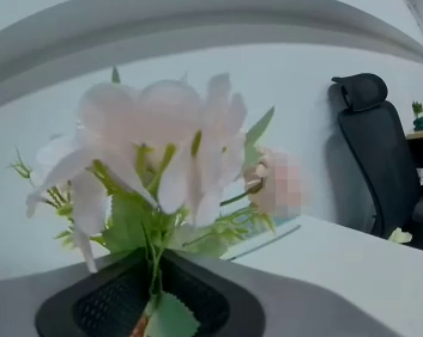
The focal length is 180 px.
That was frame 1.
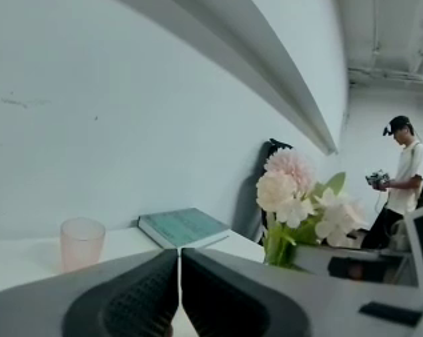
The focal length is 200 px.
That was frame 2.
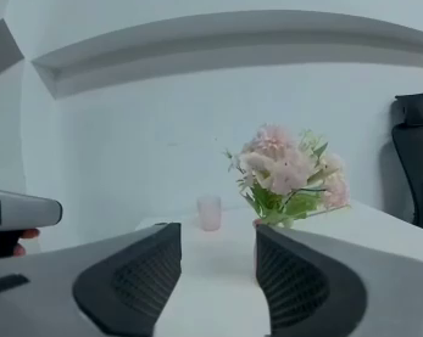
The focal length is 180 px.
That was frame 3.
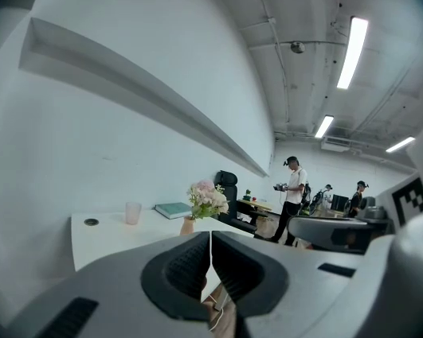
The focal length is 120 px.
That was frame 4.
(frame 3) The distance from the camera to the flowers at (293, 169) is 20.5 centimeters.
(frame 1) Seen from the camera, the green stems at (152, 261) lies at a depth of 9.2 centimeters.
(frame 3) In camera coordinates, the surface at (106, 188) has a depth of 75.9 centimeters.
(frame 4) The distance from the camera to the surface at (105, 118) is 45.7 centimeters.
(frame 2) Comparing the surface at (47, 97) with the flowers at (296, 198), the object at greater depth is the surface at (47, 97).
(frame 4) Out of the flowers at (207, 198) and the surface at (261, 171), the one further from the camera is the surface at (261, 171).
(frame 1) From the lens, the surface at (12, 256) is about 33.3 centimeters away.
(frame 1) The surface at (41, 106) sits 37.7 centimeters from the camera.
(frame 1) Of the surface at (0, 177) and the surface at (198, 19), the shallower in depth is the surface at (0, 177).
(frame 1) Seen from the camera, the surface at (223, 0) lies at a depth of 52.9 centimeters.
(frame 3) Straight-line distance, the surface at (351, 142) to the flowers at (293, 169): 76.5 centimeters.
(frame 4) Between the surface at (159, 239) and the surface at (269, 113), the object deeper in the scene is the surface at (269, 113).
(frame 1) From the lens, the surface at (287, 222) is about 45.0 centimeters away.
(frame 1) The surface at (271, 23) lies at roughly 68.2 centimeters from the camera.
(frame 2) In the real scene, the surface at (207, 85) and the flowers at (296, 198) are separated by 57.3 centimeters, point to point.
